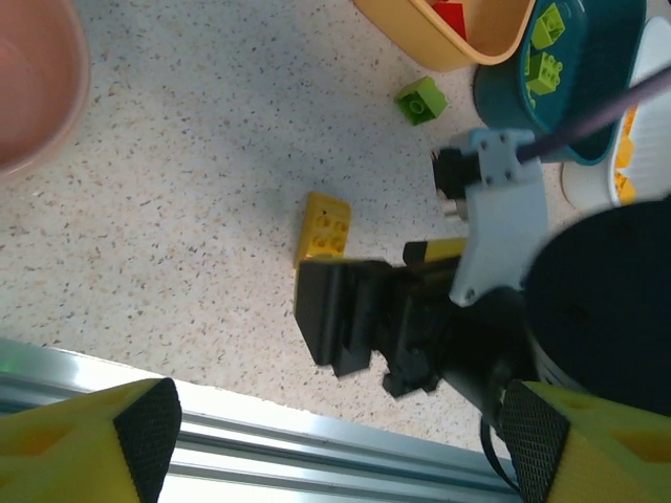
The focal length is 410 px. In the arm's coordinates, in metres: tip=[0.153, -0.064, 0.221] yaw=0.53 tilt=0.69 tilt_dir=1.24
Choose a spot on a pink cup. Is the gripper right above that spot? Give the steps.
Pink cup: pixel (21, 85)
Going straight down, the gripper lands at: (174, 290)
Error right in the picture ≈ -0.081 m
Error up in the picture ≈ 0.123 m
Picture right, in the arm's axes = (cos(yaw), sin(yaw)) = (cos(0.53), sin(0.53)) = (0.863, 0.506)
Picture up, in the arm's axes = (-sin(yaw), cos(yaw)) = (-0.506, 0.863)
Move = error right × picture right + error up × picture up = -0.081 × (0.863, 0.506) + 0.123 × (-0.506, 0.863) = (-0.132, 0.065) m
Goal = tip + move = (0.153, -0.064) + (-0.132, 0.065) = (0.021, 0.001) m
Distance to move = √((-0.132)² + 0.065²) = 0.147 m
Lined up (within 0.02 m)? 0.147 ≥ 0.02, so no
